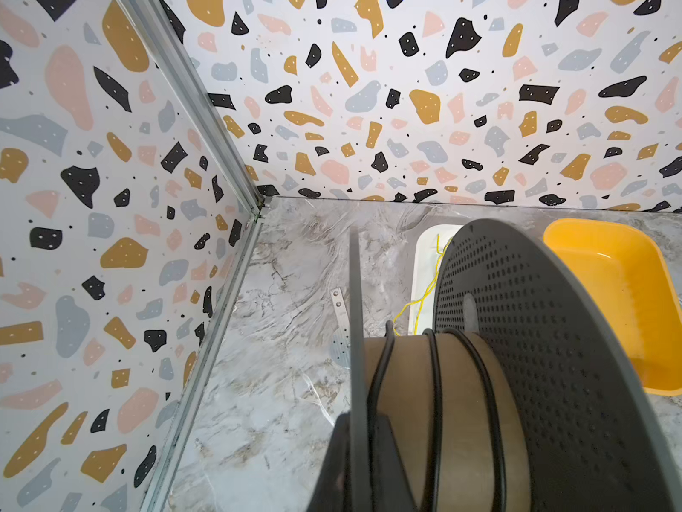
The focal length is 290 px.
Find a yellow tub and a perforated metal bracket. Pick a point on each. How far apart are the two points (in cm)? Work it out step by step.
Yellow tub: pixel (614, 258), depth ≈ 49.1 cm
Perforated metal bracket: pixel (339, 349), depth ≈ 45.7 cm
Gap in the image plane ≈ 48.9 cm
Depth gap = 49.1 − 45.7 = 3.4 cm
Distance = √(gap in the image plane² + depth gap²) = √(48.9² + 3.4²) = 49.0 cm
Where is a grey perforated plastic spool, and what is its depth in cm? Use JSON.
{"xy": [600, 461], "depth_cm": 7.2}
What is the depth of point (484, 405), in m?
0.111
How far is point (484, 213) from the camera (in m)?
0.568
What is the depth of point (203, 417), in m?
0.428
